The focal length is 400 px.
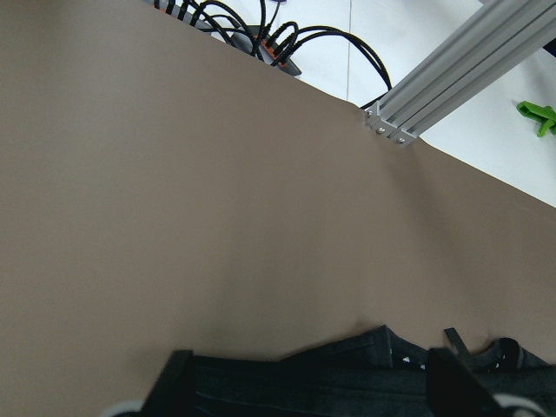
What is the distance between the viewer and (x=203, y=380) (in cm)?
29.1

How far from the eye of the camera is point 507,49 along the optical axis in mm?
386

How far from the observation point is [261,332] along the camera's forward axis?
1.077 ft

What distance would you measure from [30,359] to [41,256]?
0.068 meters

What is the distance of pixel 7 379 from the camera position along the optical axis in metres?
0.236

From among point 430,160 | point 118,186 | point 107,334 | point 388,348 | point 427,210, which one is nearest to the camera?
point 107,334

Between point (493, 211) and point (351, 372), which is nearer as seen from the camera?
point (351, 372)

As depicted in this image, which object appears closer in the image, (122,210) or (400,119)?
(122,210)

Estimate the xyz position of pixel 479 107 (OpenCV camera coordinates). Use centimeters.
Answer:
(39.7, -20.3, 79.4)

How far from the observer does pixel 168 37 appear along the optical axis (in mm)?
419

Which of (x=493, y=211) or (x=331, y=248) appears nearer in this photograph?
(x=331, y=248)

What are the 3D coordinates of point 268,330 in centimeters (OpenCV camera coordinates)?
(-0.8, 9.8, 33.2)

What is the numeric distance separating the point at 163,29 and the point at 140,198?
0.649 ft

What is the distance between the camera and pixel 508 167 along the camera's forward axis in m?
0.730

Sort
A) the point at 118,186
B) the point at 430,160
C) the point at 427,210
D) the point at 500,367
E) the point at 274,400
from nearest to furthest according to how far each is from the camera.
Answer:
the point at 274,400 < the point at 118,186 < the point at 500,367 < the point at 427,210 < the point at 430,160

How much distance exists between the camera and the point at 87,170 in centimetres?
32.3

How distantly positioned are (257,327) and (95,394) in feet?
0.411

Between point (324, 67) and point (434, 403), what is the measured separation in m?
0.561

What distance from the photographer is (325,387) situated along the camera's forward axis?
331mm

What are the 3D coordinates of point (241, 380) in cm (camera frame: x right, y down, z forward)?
(-2.8, 12.8, 30.3)

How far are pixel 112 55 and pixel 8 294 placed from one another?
0.234 meters

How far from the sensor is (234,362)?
30.7 centimetres

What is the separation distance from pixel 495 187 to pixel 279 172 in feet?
1.256
